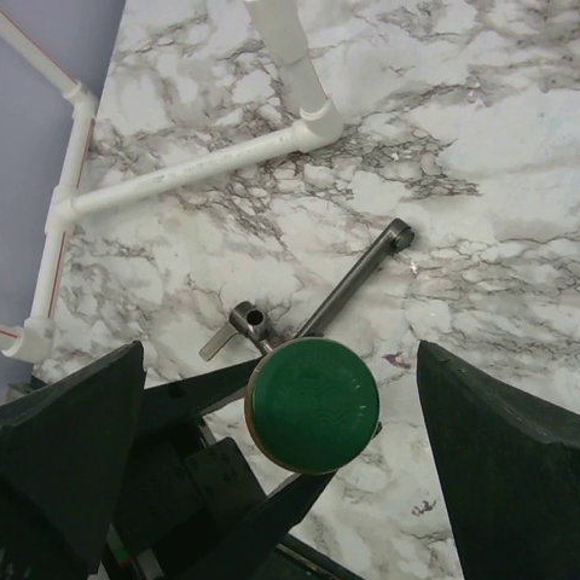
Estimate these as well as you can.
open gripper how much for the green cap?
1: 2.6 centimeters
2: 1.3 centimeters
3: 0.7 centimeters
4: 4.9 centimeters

4: 4.9 centimeters

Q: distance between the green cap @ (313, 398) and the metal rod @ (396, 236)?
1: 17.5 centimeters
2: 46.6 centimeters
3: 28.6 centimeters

3: 28.6 centimeters

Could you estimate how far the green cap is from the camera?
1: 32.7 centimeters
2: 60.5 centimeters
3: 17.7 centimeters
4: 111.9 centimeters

3: 17.7 centimeters

